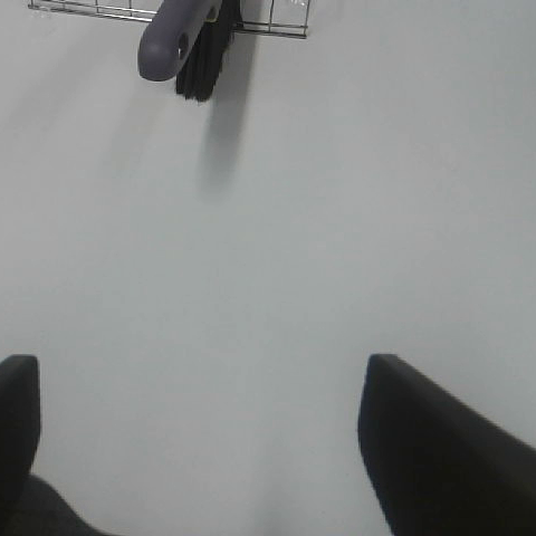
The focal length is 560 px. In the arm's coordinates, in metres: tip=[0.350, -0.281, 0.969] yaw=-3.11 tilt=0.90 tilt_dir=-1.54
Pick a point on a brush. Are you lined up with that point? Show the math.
Brush: at (184, 35)
Where the gripper would land if lowered vertically: (193, 513)
Error right in the picture ≈ -0.006 m
Error up in the picture ≈ 0.276 m
Picture right, in the arm's axes = (cos(yaw), sin(yaw)) = (cos(-3.11), sin(-3.11)) = (-1.000, -0.032)
Picture up, in the arm's axes = (-sin(yaw), cos(yaw)) = (0.032, -1.000)
Move = error right × picture right + error up × picture up = -0.006 × (-1.000, -0.032) + 0.276 × (0.032, -1.000) = (0.015, -0.276) m
Target = tip + move = (0.350, -0.281) + (0.015, -0.276) = (0.365, -0.557) m
Distance to move = √(0.015² + (-0.276)²) = 0.276 m
Lined up (within 0.02 m)? 0.276 ≥ 0.02, so no
